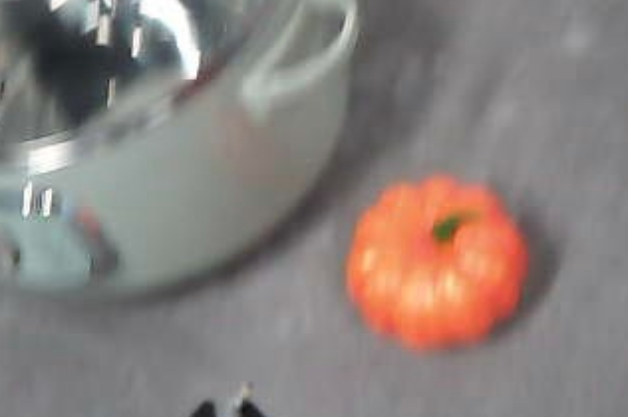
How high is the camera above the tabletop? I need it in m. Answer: Approx. 0.396m.
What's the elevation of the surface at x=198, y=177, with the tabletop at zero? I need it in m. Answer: Approx. 0.089m.
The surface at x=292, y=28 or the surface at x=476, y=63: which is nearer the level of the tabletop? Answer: The surface at x=476, y=63.
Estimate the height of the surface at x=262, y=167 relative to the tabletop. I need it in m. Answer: Approx. 0.067m.
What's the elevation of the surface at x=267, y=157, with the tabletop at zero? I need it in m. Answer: Approx. 0.070m.
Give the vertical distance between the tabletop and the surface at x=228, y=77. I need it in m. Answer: Approx. 0.125m.
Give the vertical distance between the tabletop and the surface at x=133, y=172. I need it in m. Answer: Approx. 0.111m.
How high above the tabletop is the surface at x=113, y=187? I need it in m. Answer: Approx. 0.107m.
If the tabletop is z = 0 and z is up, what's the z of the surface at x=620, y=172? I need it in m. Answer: Approx. 0.000m.
